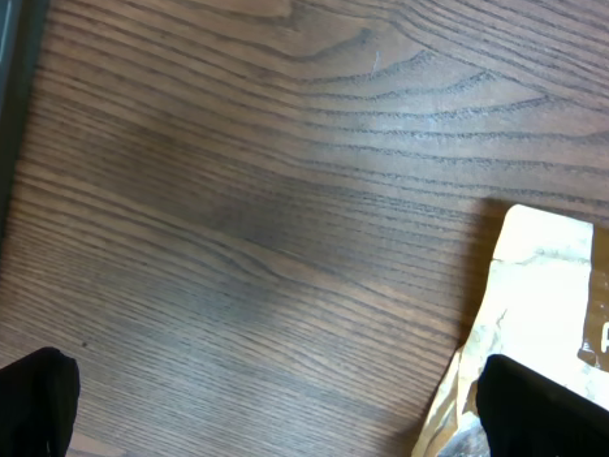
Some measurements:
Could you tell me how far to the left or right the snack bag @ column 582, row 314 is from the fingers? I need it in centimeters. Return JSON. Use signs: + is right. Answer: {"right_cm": 15.7}
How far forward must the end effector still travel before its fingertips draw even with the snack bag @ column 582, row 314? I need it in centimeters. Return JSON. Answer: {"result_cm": 10.0}
